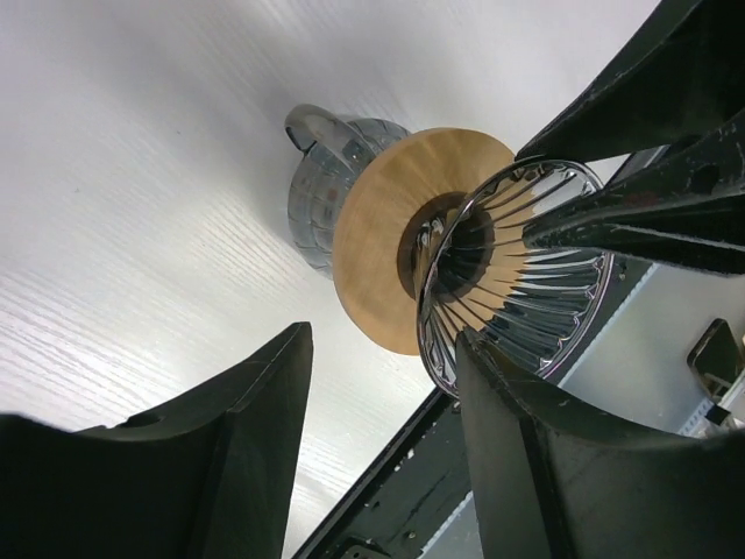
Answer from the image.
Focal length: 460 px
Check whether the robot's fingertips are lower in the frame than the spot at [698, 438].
no
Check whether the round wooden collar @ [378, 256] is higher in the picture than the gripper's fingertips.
yes
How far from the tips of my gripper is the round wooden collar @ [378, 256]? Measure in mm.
73
